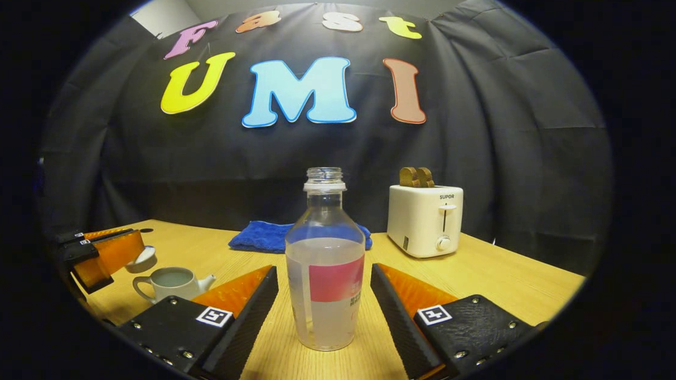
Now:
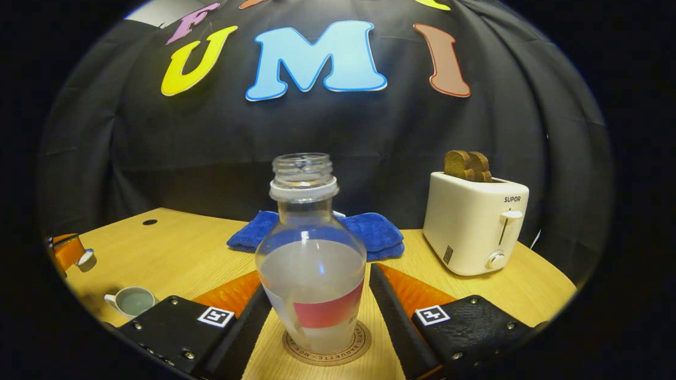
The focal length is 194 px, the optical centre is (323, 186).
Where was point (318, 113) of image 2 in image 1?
[301, 140]
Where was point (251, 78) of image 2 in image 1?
[247, 107]
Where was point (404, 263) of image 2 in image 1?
[374, 253]
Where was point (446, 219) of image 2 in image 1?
[401, 217]
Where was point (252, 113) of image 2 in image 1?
[246, 137]
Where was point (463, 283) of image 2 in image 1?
[422, 264]
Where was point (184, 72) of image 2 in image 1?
[184, 92]
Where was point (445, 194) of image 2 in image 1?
[399, 199]
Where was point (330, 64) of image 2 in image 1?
[313, 99]
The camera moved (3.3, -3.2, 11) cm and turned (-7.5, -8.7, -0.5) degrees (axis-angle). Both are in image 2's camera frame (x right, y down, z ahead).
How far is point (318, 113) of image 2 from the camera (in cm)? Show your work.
Match in image 1: (301, 140)
Lens distortion: too large to triangulate
Depth ≈ 42.4 cm
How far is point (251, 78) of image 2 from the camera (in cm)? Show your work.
Match in image 1: (247, 107)
Lens distortion: too large to triangulate
Depth ≈ 42.5 cm
